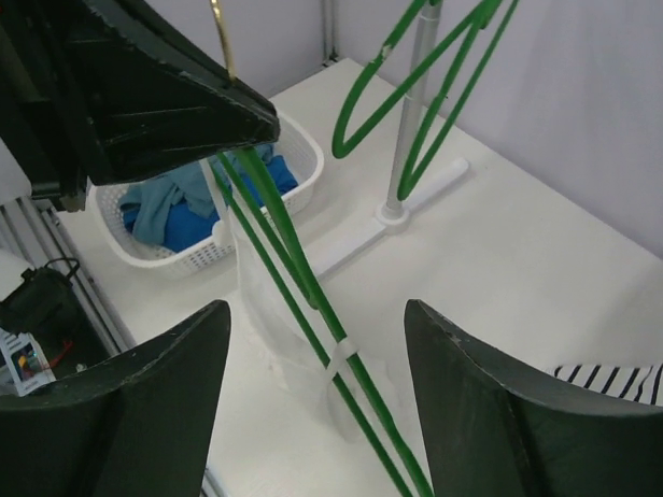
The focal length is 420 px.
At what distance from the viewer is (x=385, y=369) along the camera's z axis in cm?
57.6

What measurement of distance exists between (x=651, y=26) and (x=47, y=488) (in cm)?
71.1

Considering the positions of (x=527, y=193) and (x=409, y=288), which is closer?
(x=409, y=288)

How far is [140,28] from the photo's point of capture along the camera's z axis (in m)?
0.152

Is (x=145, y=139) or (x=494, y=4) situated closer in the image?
(x=145, y=139)

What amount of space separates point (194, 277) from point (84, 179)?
0.513 meters

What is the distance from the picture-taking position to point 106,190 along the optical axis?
672mm

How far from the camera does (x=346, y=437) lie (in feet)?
1.736

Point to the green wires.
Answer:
[301,286]

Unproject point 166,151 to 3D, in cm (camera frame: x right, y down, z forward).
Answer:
(-7.4, -4.4, 18.8)

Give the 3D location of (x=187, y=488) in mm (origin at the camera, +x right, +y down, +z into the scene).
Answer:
(-35, 59, 102)

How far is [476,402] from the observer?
0.268ft

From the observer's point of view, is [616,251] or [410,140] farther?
[616,251]

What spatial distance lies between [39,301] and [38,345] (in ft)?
0.448

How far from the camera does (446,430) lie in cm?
10.1

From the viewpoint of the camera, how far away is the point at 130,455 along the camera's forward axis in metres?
0.072

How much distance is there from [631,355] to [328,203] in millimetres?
504

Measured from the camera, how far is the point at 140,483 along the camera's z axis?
2.98 inches
